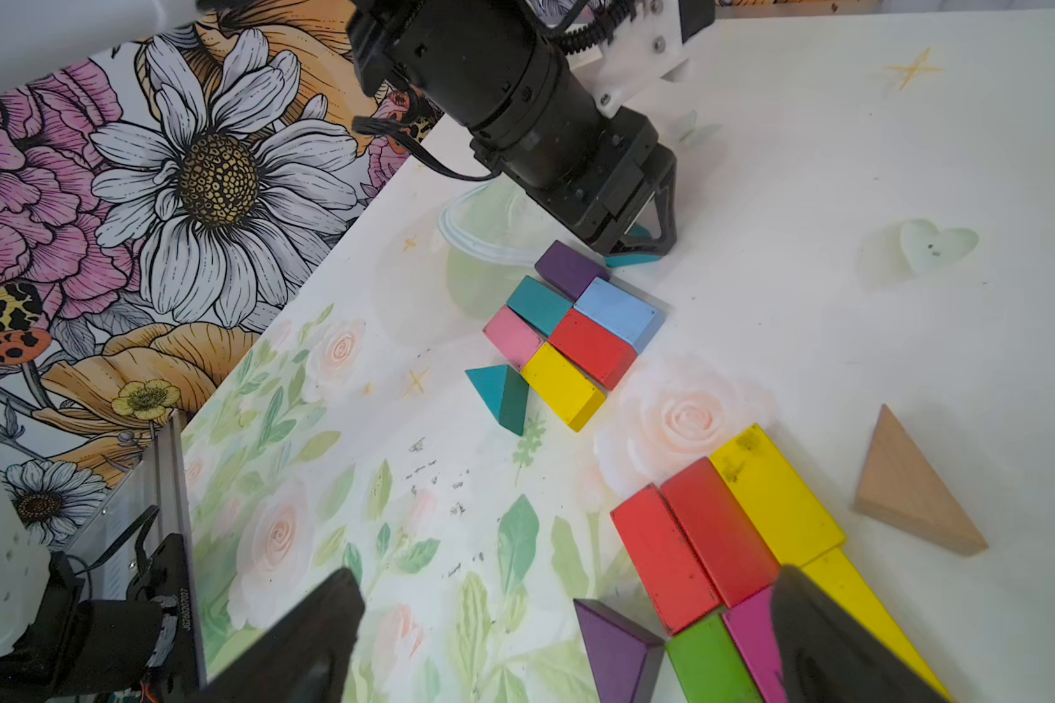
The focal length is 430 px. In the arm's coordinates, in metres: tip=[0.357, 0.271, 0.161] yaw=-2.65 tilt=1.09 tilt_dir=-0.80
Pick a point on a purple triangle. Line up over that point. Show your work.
Purple triangle: pixel (623, 648)
Where the gripper would land: (702, 607)
Offset right in the image ≈ -0.035 m
Offset up in the image ≈ -0.014 m
Image right, in the arm's axes = (cos(yaw), sin(yaw)) = (cos(-2.65), sin(-2.65)) = (-0.882, -0.472)
Image up, in the arm's axes = (-sin(yaw), cos(yaw)) = (0.472, -0.882)
Move = offset right × image right + offset up × image up = -0.035 × (-0.882, -0.472) + (-0.014) × (0.472, -0.882) = (0.024, 0.029) m
Goal = tip + move = (0.357, 0.271) + (0.024, 0.029) = (0.381, 0.300) m
Distance to move = √(0.024² + 0.029²) = 0.038 m
Already lined up (within 0.02 m)? 0.038 ≥ 0.02, so no
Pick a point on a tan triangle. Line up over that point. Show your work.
Tan triangle: pixel (904, 496)
Where the gripper would land: (702, 607)
Offset right in the image ≈ 0.086 m
Offset up in the image ≈ 0.034 m
Image right, in the arm's axes = (cos(yaw), sin(yaw)) = (cos(-2.65), sin(-2.65)) = (-0.882, -0.472)
Image up, in the arm's axes = (-sin(yaw), cos(yaw)) = (0.472, -0.882)
Move = offset right × image right + offset up × image up = 0.086 × (-0.882, -0.472) + 0.034 × (0.472, -0.882) = (-0.060, -0.071) m
Goal = tip + move = (0.357, 0.271) + (-0.060, -0.071) = (0.297, 0.200) m
Distance to move = √((-0.060)² + (-0.071)²) = 0.093 m
Already lined up (within 0.02 m)? 0.093 ≥ 0.02, so no
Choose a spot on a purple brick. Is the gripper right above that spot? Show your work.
Purple brick: pixel (564, 266)
Where the gripper would land: (702, 607)
Offset right in the image ≈ -0.071 m
Offset up in the image ≈ 0.213 m
Image right, in the arm's axes = (cos(yaw), sin(yaw)) = (cos(-2.65), sin(-2.65)) = (-0.882, -0.472)
Image up, in the arm's axes = (-sin(yaw), cos(yaw)) = (0.472, -0.882)
Move = offset right × image right + offset up × image up = -0.071 × (-0.882, -0.472) + 0.213 × (0.472, -0.882) = (0.163, -0.154) m
Goal = tip + move = (0.357, 0.271) + (0.163, -0.154) = (0.520, 0.117) m
Distance to move = √(0.163² + (-0.154)²) = 0.224 m
Lined up (within 0.02 m)? 0.224 ≥ 0.02, so no
